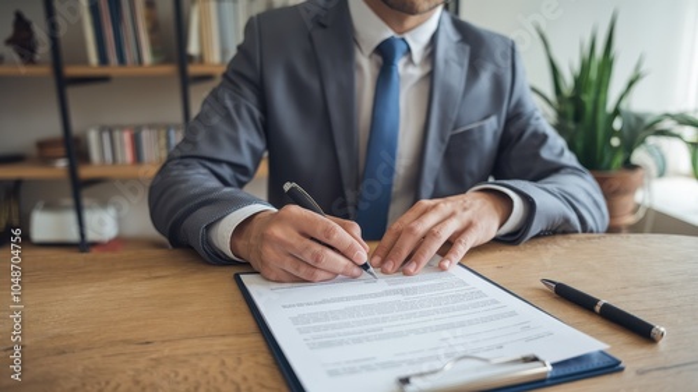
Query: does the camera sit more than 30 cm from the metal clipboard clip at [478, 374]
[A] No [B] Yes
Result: [B]
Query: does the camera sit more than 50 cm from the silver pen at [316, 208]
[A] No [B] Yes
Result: [B]
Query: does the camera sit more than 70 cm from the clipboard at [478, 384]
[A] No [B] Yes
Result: [A]
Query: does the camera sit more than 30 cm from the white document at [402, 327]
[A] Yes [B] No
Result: [A]
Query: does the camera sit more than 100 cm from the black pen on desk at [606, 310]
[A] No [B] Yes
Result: [A]
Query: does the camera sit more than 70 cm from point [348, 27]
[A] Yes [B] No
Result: [A]
